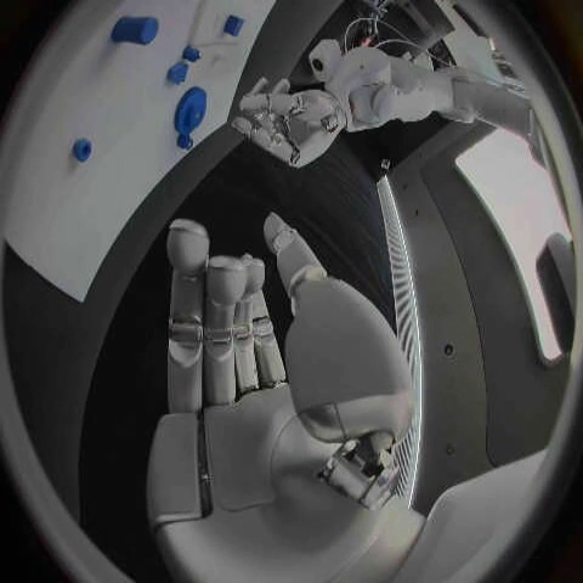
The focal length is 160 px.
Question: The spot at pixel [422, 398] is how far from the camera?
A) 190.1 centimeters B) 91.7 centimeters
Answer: B) 91.7 centimeters

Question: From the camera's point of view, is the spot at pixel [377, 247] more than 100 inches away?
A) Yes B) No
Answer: B) No

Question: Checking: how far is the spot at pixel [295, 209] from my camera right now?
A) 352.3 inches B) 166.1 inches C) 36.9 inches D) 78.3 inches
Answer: C) 36.9 inches

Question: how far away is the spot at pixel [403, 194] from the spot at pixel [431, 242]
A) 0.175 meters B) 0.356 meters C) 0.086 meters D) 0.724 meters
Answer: D) 0.724 meters

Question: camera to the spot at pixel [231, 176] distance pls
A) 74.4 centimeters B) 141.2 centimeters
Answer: A) 74.4 centimeters

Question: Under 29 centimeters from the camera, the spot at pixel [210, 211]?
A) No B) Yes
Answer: A) No

